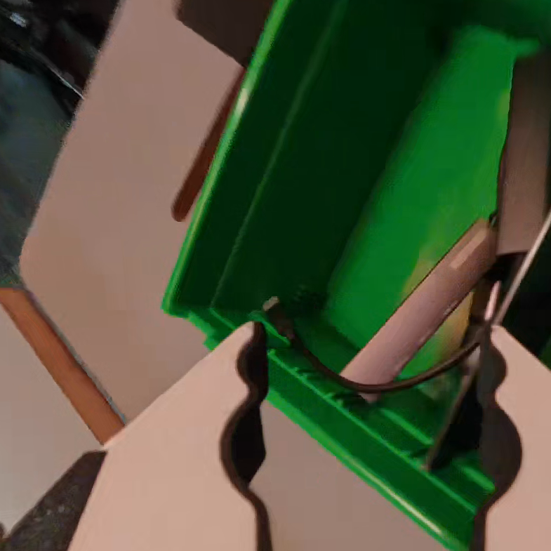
> Give me the direct distance from the hub @ <420, 320> to the spot at <377, 434>. Use m.
0.059m
> how far away is the green bin @ <343, 80> from the camera in this shot
Use m.
0.304m
> Judging from the image, how far is the green bin @ <343, 80> from the spot at <59, 15>, in m?
1.856m
> From where this photo was taken, how far away is the hub @ <420, 320>, in m?
0.257m
> Which would the camera see as farther away: the spot at <474, 128> or the spot at <377, 434>?
The spot at <474, 128>
> Which is at less depth: the spot at <59, 15> or the spot at <481, 36>?
The spot at <481, 36>
